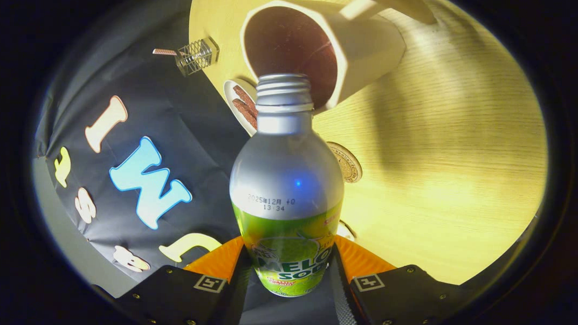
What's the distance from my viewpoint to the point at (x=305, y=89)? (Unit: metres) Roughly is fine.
0.08 m

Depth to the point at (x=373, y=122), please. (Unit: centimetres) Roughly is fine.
20 cm

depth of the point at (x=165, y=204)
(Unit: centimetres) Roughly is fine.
58 cm

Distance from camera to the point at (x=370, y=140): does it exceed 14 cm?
yes

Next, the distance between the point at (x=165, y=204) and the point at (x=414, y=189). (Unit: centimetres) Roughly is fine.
80 cm

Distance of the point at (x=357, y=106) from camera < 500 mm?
yes

